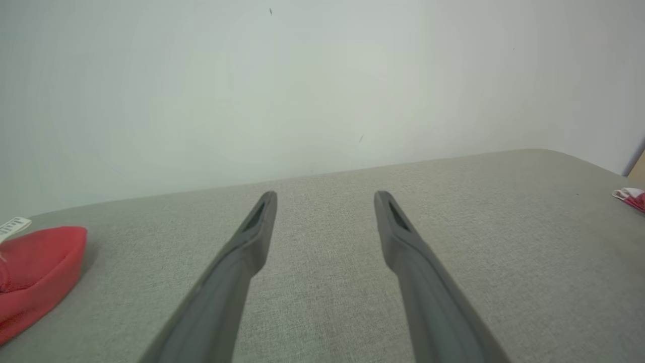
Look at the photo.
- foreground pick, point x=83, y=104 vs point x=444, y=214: point x=444, y=214
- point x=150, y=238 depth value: 25.6 cm
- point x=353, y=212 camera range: 29.7 cm
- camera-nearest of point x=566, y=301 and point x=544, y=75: point x=566, y=301
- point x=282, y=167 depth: 54.0 cm
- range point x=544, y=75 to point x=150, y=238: 90.2 cm
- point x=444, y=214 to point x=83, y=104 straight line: 58.2 cm
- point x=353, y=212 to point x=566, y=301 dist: 20.4 cm
